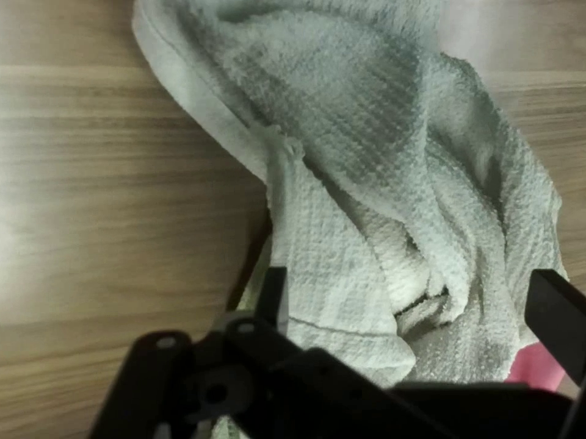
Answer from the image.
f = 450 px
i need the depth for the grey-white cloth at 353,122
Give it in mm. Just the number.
194
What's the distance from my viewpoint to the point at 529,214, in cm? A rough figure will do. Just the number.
19
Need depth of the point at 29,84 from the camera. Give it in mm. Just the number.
176
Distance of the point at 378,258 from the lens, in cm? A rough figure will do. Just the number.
20
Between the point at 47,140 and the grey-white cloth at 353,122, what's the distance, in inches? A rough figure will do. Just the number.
5
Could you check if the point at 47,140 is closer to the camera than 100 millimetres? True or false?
False.
